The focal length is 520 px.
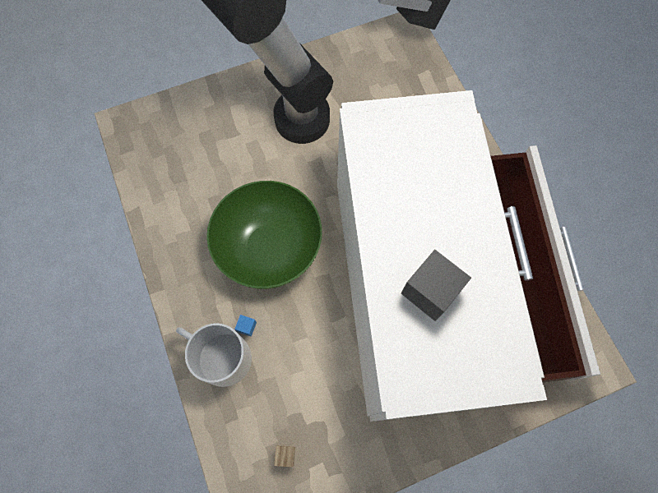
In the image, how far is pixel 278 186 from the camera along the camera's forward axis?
89.1 centimetres

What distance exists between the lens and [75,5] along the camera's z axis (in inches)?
89.21

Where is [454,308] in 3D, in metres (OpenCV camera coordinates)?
(0.152, 0.075, 0.631)

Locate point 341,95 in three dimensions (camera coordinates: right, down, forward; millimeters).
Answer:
(25, -296, 1021)

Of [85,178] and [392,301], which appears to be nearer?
[392,301]

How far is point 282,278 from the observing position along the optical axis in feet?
2.874

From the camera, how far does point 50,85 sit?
213.0cm

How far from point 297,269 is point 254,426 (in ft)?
0.846

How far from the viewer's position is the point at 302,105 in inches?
34.19

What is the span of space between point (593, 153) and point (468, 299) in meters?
1.689

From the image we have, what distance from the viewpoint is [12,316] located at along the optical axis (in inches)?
71.43

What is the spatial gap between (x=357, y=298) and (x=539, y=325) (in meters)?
0.316

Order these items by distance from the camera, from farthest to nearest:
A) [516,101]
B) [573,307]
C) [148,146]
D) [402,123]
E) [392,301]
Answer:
[516,101] > [148,146] > [573,307] > [402,123] > [392,301]

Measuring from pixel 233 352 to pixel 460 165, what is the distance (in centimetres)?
46.3

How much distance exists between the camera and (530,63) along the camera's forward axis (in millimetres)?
2164

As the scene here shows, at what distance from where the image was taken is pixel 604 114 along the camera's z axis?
2083 mm

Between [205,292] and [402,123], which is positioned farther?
[205,292]
